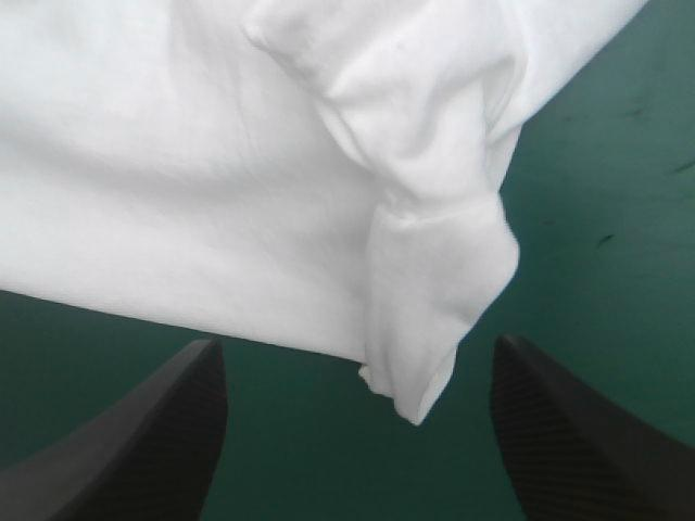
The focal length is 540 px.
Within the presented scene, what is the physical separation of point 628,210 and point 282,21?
0.409ft

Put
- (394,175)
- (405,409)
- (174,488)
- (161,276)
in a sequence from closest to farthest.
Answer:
(174,488) → (394,175) → (405,409) → (161,276)

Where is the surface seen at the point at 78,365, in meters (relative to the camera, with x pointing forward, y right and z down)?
(0.249, -0.123, 0.060)

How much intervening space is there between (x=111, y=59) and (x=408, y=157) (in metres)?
0.126

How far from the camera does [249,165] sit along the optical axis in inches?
7.88

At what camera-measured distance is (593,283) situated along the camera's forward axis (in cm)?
18.7

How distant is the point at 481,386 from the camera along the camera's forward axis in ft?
0.676

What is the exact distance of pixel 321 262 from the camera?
0.671 ft

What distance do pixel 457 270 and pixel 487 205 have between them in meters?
0.020

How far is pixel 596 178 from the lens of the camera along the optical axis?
0.582 ft

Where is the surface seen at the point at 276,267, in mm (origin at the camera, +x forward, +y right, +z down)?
(210, -27, 13)

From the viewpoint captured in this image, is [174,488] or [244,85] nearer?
[174,488]

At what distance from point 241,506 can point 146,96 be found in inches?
7.15

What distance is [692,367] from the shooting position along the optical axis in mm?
186

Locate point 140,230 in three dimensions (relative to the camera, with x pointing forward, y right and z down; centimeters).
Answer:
(22.1, -8.4, -0.2)

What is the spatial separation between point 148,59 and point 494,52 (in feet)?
0.406

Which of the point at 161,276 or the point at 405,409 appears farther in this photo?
the point at 161,276

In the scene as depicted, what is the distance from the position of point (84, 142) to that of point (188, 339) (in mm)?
91

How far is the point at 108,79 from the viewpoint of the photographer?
204mm

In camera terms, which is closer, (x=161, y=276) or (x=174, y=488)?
(x=174, y=488)

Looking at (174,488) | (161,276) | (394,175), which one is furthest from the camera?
(161,276)

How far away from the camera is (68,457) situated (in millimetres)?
76

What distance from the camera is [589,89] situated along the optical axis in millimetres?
170
